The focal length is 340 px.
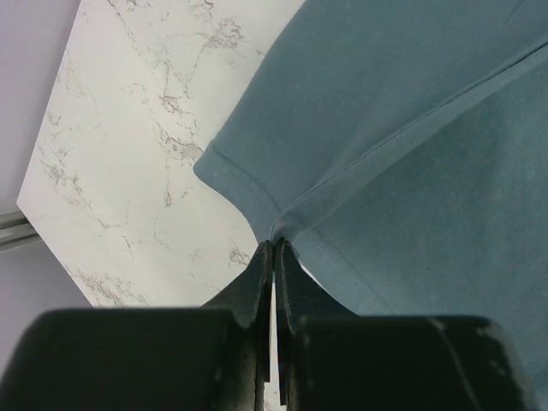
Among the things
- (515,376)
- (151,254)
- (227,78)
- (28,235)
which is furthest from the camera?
(28,235)

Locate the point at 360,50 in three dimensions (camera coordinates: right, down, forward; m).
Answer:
(0.042, -0.081, 0.173)

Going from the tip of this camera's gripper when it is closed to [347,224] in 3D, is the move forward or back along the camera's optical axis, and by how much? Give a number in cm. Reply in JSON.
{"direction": "forward", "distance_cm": 5.2}

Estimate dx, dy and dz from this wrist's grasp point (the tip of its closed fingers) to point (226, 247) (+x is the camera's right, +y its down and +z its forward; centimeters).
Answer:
(-3.8, 1.2, 10.2)

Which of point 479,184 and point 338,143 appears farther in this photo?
point 338,143

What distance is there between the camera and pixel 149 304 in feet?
1.016

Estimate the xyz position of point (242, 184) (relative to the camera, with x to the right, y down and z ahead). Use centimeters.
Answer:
(-2.4, -1.5, 22.0)

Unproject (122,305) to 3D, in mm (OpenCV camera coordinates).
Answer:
(-155, 97, 329)

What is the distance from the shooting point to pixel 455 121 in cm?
16.4

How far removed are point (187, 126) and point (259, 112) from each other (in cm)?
6.6

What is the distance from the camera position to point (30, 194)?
360mm

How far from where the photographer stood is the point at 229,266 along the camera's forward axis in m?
0.255

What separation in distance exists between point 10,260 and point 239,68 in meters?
0.363

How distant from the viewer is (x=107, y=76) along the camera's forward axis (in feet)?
0.880

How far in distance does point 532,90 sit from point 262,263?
0.143 meters

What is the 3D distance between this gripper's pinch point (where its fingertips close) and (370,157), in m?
0.076

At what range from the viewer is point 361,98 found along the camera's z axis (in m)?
0.179

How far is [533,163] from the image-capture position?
155mm

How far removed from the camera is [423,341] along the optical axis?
0.105 ft

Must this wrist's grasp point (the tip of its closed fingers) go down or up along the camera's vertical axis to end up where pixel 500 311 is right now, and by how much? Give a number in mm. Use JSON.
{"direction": "down", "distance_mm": 37}

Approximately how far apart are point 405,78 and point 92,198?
0.286m

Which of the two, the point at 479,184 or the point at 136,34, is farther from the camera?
the point at 136,34

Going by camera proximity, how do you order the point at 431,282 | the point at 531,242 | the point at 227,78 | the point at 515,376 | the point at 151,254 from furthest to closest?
1. the point at 151,254
2. the point at 227,78
3. the point at 431,282
4. the point at 531,242
5. the point at 515,376

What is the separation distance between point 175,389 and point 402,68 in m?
0.176

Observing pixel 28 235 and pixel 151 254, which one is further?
pixel 28 235

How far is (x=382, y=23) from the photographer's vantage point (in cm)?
16.6

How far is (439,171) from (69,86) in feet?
1.002
